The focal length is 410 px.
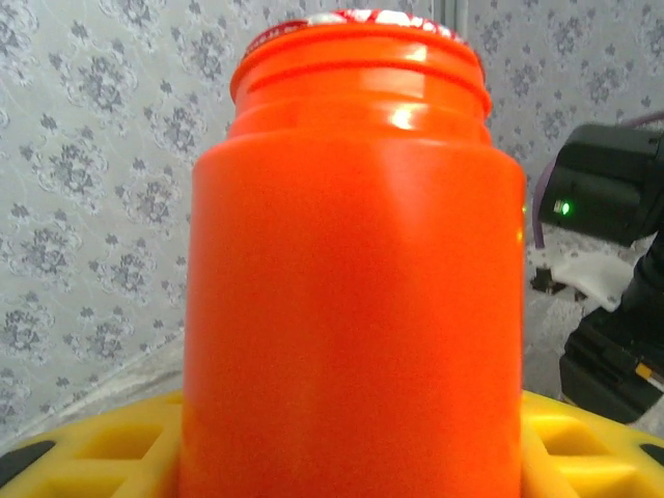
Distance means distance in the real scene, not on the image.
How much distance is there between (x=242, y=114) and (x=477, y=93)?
37 millimetres

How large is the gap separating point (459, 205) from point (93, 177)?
1.486ft

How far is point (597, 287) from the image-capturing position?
31.0 centimetres

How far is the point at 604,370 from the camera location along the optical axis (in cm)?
29.0

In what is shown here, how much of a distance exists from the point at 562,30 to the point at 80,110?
0.625 m

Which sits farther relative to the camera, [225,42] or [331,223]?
[225,42]

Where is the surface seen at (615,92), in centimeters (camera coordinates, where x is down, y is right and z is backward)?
(-21.9, 38.9, -56.2)

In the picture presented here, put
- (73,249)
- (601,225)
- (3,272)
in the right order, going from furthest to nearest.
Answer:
(73,249)
(3,272)
(601,225)

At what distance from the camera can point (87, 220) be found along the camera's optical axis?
1.380 ft

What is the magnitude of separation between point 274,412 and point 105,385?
507 millimetres

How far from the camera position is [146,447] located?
6.9cm

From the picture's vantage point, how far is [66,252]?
417 millimetres

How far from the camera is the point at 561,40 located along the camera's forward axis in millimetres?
582

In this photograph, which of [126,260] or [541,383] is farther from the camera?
[126,260]

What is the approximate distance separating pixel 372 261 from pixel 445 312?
0.036ft

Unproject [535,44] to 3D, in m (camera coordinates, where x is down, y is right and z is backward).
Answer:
(-0.310, 0.300, -0.608)

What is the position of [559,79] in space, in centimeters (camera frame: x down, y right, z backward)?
(-25.6, 33.5, -60.6)

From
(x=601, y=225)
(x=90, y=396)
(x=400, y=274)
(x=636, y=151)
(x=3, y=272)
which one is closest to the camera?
(x=400, y=274)

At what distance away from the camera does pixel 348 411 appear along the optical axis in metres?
0.049

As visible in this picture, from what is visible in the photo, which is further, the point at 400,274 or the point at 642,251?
the point at 642,251

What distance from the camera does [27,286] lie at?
1.319 ft

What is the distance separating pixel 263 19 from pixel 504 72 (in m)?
0.407

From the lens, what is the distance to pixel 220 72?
0.467 m
